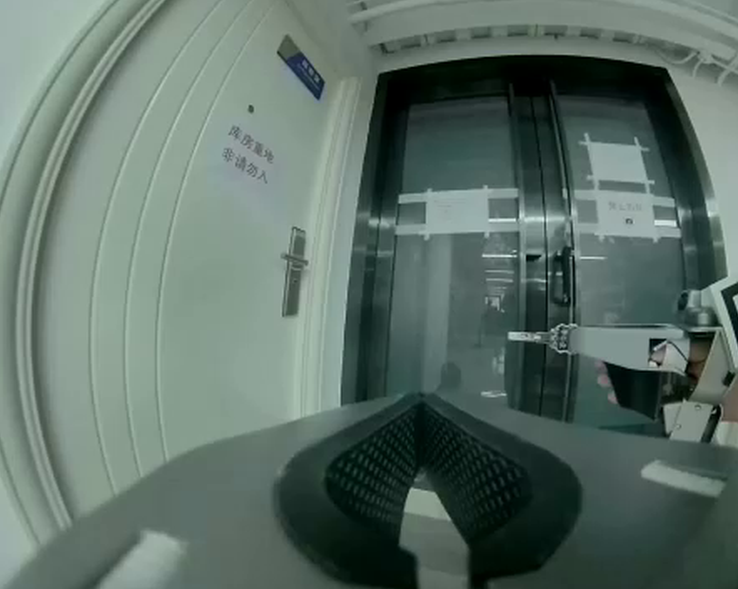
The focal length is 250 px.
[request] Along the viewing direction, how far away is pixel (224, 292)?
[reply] 70.9cm
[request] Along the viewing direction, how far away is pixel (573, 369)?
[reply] 86.9cm
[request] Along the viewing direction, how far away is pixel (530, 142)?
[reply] 97.1cm
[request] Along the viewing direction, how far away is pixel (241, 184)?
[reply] 70.3cm
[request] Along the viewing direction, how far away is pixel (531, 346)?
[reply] 97.0cm
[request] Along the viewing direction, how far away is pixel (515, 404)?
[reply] 98.1cm
